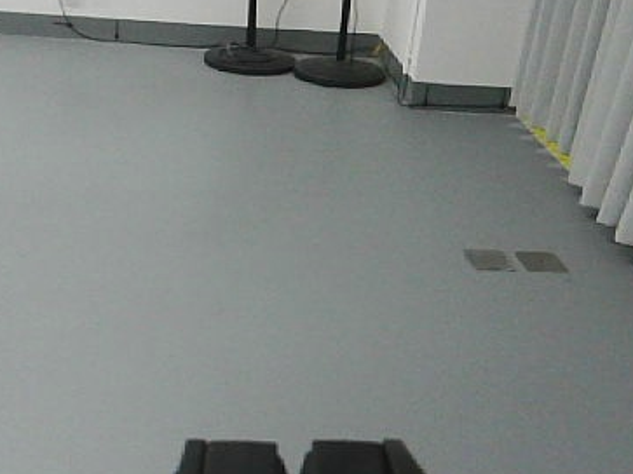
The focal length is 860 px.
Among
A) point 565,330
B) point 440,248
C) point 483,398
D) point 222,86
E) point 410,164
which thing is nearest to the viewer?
point 483,398

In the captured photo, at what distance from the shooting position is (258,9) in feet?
12.40

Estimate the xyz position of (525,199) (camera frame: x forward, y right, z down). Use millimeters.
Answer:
(2555, 615, -110)

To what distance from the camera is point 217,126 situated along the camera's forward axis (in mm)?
2932

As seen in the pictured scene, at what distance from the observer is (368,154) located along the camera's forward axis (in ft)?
9.21

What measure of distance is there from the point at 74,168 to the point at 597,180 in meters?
1.48

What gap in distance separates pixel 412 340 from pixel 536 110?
58.53 inches

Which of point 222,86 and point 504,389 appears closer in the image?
point 504,389

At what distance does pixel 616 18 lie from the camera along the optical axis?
2457mm

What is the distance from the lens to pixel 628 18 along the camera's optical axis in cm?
232.9

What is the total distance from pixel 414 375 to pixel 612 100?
3.669 ft

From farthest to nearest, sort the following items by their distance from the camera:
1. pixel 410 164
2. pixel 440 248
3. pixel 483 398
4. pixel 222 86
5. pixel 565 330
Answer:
pixel 222 86 → pixel 410 164 → pixel 440 248 → pixel 565 330 → pixel 483 398

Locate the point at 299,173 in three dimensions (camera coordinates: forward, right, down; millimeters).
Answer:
(2610, -54, -193)

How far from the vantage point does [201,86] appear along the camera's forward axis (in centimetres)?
332.1

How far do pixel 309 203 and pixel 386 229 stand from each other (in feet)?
0.82

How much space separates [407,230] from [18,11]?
2.31 m

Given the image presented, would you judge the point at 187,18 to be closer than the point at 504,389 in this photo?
No

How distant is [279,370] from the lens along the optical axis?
1.68 m

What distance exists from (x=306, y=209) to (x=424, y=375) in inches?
31.15

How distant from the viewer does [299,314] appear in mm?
1874

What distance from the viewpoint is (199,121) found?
297.2 cm

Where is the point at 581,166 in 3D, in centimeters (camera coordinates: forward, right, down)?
(252.5, 76.5, -20.4)
